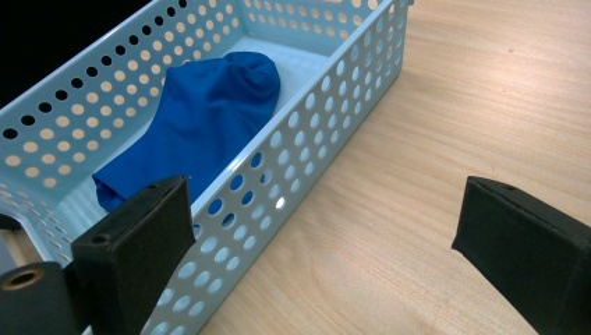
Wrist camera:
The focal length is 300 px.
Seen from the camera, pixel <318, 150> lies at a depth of twenty centimetres.
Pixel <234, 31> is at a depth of thirty-four centimetres.
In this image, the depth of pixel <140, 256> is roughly seven centimetres.
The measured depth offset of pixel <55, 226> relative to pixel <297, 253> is three centimetres.
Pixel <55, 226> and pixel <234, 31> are twenty-five centimetres apart.
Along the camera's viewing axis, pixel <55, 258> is seventeen centimetres out.
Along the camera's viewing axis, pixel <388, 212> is nineteen centimetres out.
